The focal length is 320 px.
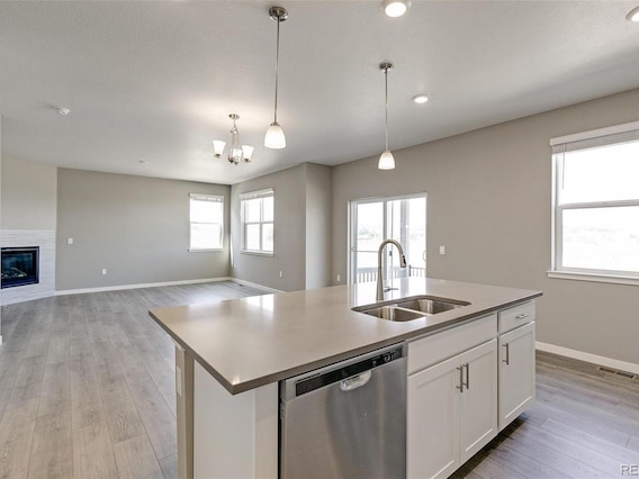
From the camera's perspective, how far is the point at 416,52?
2347 millimetres

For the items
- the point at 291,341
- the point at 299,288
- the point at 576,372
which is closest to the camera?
the point at 291,341

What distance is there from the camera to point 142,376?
2967 mm

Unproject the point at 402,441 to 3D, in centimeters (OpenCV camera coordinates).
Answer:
(36, 86, 137)

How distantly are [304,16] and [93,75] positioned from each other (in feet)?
6.48

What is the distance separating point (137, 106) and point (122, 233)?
15.8 feet

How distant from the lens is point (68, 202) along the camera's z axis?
6790 mm

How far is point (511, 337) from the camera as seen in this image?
1971 millimetres

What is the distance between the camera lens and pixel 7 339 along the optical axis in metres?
3.98

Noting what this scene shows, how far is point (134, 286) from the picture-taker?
7544mm

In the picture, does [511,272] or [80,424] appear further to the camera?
[511,272]

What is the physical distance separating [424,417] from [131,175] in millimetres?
7923

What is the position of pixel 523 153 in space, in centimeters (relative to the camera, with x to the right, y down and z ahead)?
(233, -98, 359)

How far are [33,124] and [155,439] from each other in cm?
412

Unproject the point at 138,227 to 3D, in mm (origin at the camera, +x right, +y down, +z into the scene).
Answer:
(-4102, -267, 7576)

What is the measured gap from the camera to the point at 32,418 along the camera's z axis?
7.58ft

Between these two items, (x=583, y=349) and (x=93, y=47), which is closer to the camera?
(x=93, y=47)

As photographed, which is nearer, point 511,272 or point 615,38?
point 615,38

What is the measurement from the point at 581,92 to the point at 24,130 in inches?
253

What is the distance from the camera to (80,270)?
274 inches

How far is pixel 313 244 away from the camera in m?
6.12

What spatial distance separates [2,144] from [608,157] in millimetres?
7800

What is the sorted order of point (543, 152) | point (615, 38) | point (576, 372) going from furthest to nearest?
point (543, 152) → point (576, 372) → point (615, 38)
